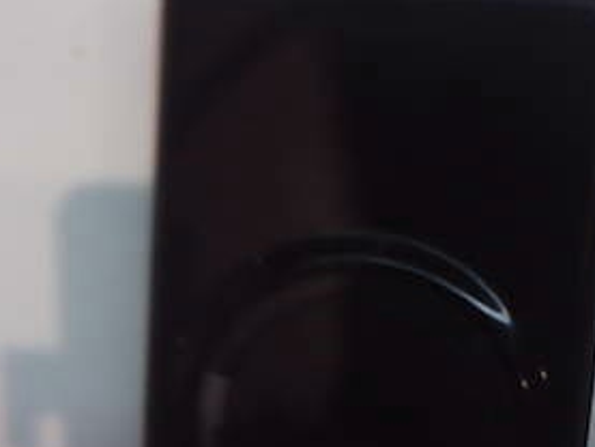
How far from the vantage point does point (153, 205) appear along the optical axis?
0.155 meters

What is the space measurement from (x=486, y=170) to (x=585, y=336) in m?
0.029

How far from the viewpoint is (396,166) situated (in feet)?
0.463

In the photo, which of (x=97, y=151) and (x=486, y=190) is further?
(x=97, y=151)

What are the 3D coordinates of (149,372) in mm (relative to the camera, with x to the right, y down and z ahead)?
(-23, 24, 160)

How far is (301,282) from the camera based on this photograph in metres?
0.145

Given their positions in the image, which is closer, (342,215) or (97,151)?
(342,215)

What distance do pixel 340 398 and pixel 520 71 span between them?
55mm

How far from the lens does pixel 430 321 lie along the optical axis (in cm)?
14.1

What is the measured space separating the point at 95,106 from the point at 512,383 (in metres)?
0.082

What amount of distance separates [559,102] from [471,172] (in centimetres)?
1.6

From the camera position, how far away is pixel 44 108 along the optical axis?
0.560 ft

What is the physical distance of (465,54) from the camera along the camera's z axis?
13.6cm

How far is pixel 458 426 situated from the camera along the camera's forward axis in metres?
0.142

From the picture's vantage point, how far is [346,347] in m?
0.144

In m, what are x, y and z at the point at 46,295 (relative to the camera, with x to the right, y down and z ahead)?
(-0.042, 0.012, 0.176)

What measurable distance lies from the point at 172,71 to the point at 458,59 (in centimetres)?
4.2

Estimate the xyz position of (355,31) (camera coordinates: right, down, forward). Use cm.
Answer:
(0.8, -2.7, 14.0)

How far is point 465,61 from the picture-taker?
13.6 cm

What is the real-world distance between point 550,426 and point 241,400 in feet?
0.152

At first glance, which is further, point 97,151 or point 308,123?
point 97,151
